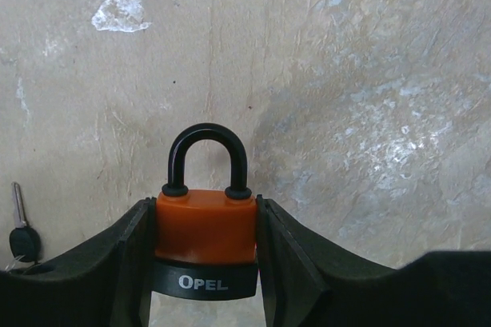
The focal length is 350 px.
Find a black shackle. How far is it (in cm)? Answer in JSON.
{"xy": [205, 131], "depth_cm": 14.1}
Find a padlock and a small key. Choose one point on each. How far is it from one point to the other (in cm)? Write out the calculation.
Padlock: pixel (205, 249), depth ≈ 14.0 cm
Small key: pixel (23, 238), depth ≈ 22.9 cm
Offset across the image ≈ 12.4 cm
Depth offset = 22.9 - 14.0 = 8.9 cm
Straight-line distance = sqrt(offset across the image^2 + depth offset^2) = sqrt(12.4^2 + 8.9^2) = 15.3 cm
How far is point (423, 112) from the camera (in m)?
0.17
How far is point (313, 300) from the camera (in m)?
0.06
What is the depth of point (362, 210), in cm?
18.7
